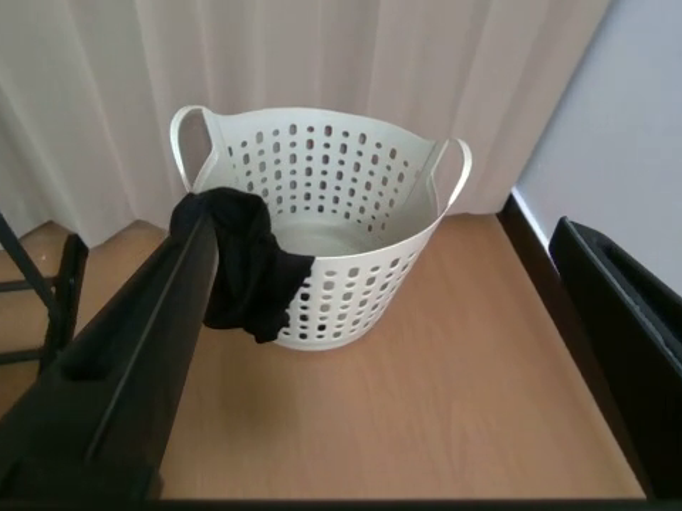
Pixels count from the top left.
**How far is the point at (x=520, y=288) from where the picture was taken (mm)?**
Looks like 1092 mm.

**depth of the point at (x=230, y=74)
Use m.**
Depth: 0.821 m.

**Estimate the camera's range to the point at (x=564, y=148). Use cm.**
About 97.6 cm from the camera.

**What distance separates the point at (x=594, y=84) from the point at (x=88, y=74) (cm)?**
That's roughly 92.1 cm.

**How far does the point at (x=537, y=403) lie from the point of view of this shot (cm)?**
I'd estimate 90.1 cm.

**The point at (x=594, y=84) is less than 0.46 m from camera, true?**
nope

